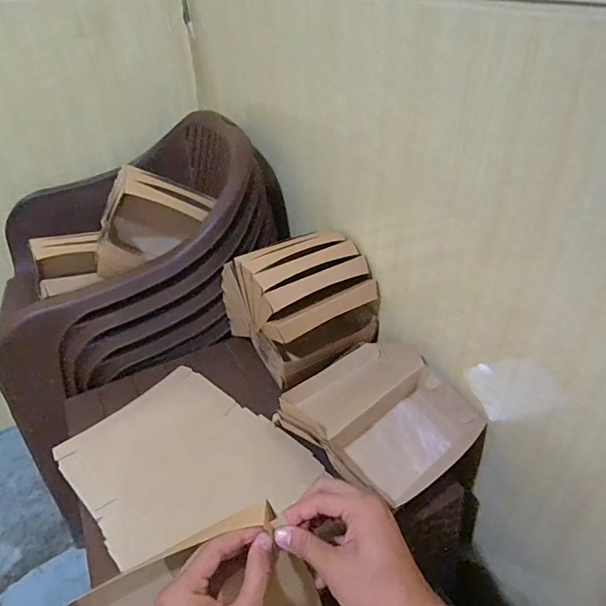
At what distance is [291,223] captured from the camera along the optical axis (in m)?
0.979

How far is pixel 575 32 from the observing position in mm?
367

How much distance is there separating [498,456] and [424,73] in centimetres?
49.1

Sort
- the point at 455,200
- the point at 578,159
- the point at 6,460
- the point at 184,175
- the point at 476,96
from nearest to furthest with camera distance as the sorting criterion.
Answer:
the point at 578,159
the point at 476,96
the point at 455,200
the point at 184,175
the point at 6,460

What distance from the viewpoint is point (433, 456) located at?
630 millimetres

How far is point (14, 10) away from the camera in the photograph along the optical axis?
107.9cm

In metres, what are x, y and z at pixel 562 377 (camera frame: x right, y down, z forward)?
(0.272, 0.078, 0.488)

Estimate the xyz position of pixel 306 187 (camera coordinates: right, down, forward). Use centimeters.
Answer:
(0.7, -21.9, 88.0)

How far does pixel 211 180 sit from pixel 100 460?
68.0cm

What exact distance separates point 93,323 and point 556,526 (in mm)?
748

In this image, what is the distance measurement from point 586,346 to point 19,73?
1331 millimetres

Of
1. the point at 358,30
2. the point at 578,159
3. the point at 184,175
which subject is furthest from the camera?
the point at 184,175

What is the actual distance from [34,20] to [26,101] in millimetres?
185

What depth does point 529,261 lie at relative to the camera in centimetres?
47.5

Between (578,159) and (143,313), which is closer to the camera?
(578,159)

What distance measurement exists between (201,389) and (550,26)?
0.643 meters

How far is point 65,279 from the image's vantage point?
863mm

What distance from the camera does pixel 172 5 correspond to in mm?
1116

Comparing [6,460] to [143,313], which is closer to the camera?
[143,313]

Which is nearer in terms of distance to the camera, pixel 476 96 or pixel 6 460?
pixel 476 96

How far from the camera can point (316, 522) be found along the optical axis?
41.9cm

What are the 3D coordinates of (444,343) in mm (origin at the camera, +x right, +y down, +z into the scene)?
(200, 57, 655)

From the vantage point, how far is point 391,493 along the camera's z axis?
0.582m
